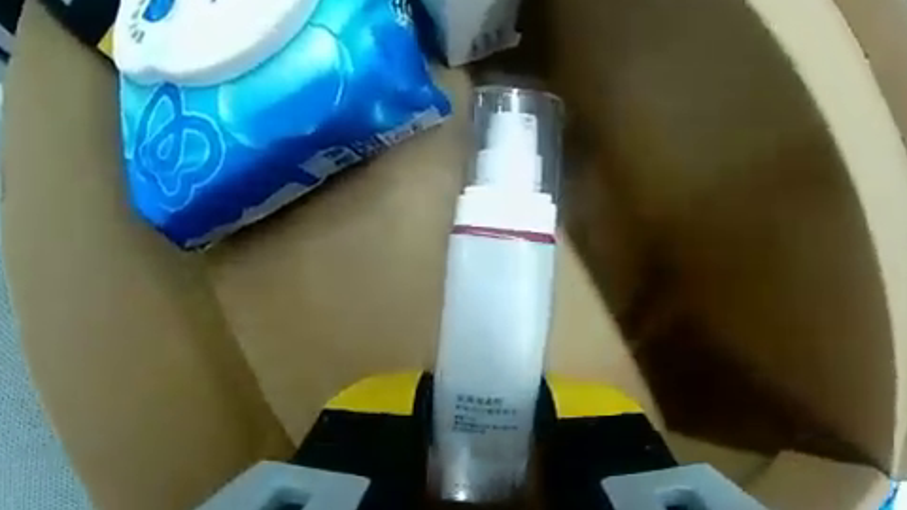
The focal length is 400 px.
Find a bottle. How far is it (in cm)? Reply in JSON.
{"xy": [505, 225], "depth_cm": 10.1}
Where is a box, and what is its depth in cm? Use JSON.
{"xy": [745, 263], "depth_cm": 7.2}
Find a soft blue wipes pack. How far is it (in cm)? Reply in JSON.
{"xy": [271, 61], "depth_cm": 8.0}
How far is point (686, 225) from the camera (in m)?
0.09
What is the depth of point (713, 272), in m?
0.09
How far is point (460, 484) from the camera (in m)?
0.09
